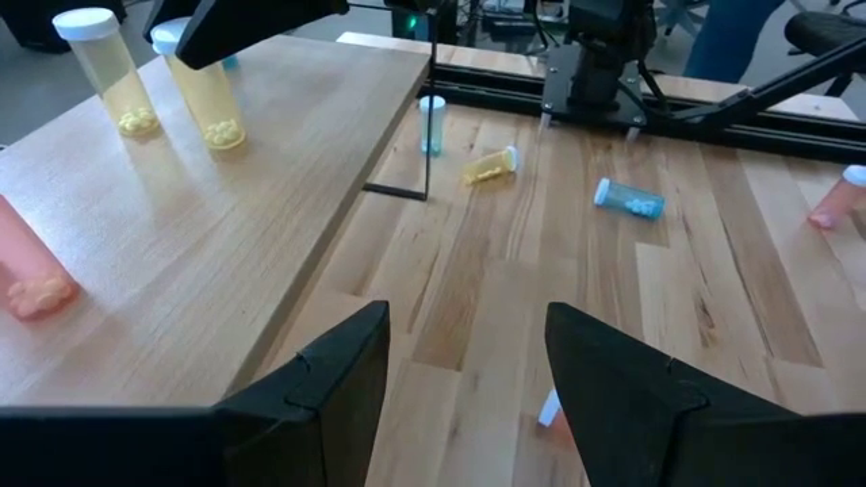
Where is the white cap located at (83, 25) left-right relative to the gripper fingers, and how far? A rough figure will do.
Left: 18 centimeters

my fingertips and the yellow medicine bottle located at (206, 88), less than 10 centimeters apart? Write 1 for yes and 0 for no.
0

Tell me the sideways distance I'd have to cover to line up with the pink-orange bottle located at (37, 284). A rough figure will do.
Left: 16 centimeters

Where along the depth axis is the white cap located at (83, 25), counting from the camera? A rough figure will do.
About 21 centimeters

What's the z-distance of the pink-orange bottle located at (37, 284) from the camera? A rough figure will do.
About 16 centimeters

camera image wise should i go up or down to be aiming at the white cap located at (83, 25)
Up

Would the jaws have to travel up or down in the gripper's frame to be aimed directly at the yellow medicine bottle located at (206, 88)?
Up

